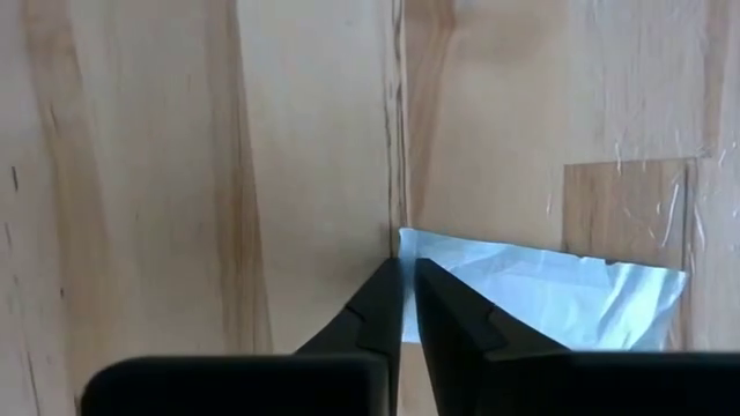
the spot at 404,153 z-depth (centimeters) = 10
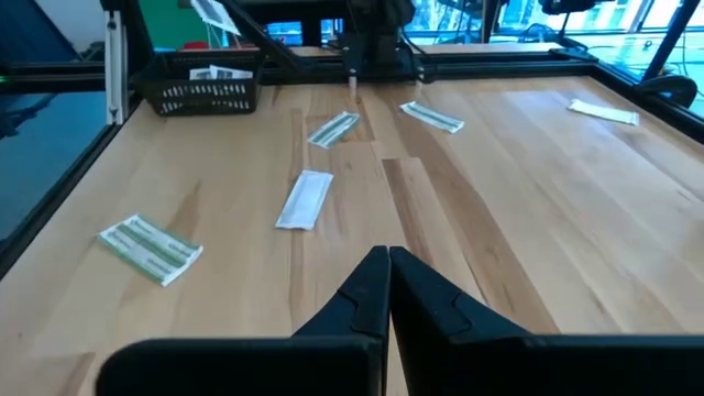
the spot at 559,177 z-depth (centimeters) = 38
